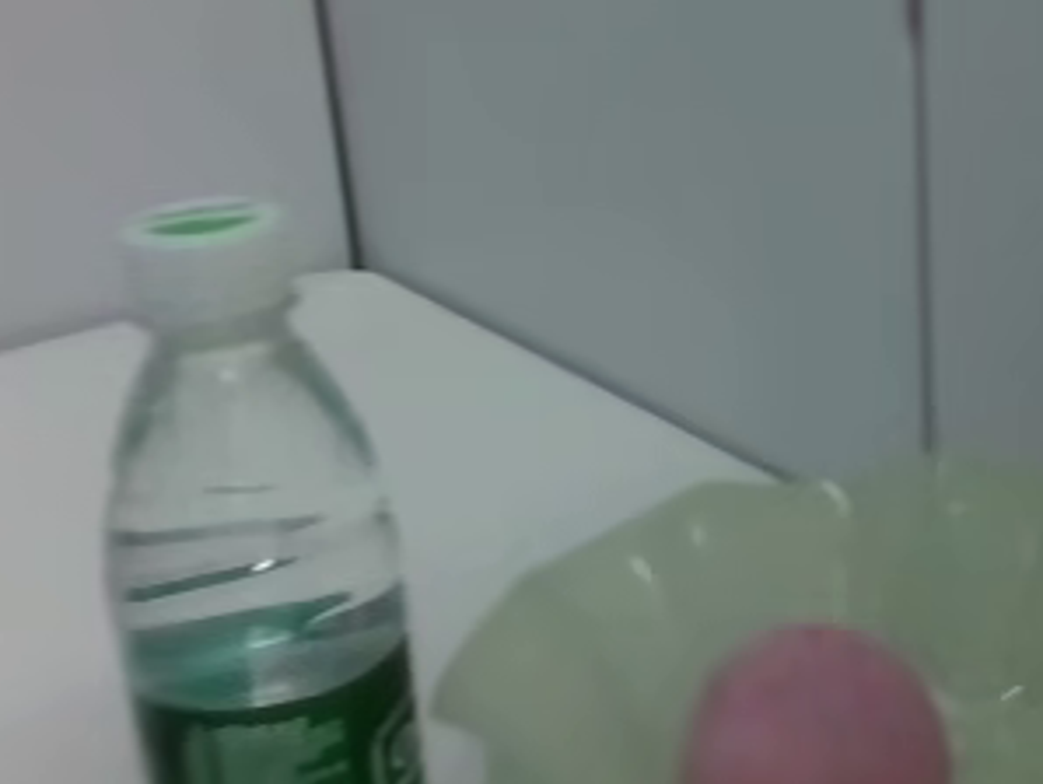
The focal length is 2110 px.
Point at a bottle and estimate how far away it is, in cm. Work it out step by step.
Pixel: (253, 540)
Edges: (121, 628), (402, 593)
Size in the image = √((402 − 121)² + (628 − 593)²) = 283 px
Actual size ≈ 5.6 cm
Depth = focal length × actual size / size in the image = 2110 × 5.6 / 283 = 41.8 cm
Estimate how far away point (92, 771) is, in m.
0.57
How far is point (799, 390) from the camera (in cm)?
69.4
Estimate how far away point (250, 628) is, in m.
0.43
